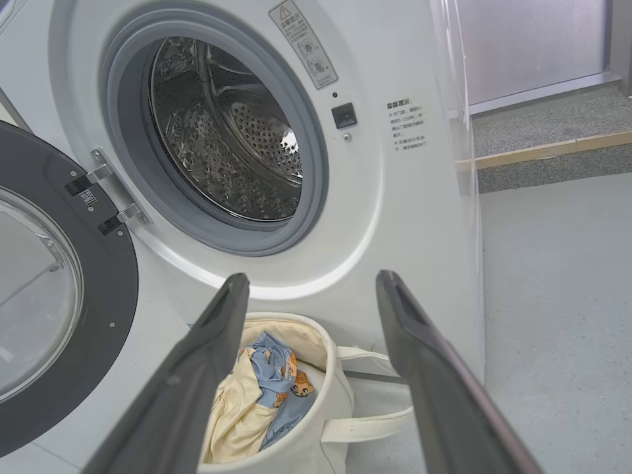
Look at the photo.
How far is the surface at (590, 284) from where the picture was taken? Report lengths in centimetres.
around 61.9 centimeters
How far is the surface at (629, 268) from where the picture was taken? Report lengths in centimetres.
around 61.6 centimeters
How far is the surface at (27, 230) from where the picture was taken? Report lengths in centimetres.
around 42.3 centimeters
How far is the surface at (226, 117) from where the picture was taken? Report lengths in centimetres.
around 76.3 centimeters
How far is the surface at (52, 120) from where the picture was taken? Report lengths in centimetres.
around 46.6 centimeters
